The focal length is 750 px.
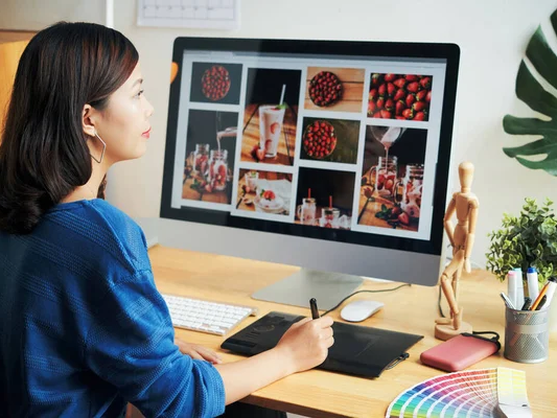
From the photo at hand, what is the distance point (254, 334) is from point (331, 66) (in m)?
0.53

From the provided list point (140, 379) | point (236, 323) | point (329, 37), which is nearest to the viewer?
point (140, 379)

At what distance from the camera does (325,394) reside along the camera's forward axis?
3.54 ft

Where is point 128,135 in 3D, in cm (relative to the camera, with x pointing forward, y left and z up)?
(111, 22, 11)

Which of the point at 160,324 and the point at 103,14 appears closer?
the point at 160,324

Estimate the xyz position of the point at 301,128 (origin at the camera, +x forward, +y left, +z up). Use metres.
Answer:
(1.47, -0.05, 0.16)

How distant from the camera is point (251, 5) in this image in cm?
199

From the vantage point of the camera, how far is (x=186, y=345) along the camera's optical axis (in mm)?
1230

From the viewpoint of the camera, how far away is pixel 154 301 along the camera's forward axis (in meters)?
0.99

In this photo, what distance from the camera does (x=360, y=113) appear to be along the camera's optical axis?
1422mm

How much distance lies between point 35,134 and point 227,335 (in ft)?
1.63

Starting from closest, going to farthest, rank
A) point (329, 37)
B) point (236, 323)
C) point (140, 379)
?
point (140, 379), point (236, 323), point (329, 37)

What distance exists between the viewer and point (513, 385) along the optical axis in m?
1.09

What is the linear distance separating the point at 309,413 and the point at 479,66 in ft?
3.35

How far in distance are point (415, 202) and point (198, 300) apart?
0.45 m

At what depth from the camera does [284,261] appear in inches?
59.1

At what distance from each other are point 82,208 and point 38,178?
0.26 feet

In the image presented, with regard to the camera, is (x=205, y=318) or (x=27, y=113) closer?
(x=27, y=113)

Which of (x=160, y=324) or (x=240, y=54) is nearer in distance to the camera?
(x=160, y=324)

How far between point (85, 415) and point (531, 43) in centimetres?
123

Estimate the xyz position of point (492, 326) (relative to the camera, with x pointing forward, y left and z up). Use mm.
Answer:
(1353, -387, -212)

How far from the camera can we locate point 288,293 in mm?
1519

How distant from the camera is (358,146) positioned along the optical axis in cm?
142
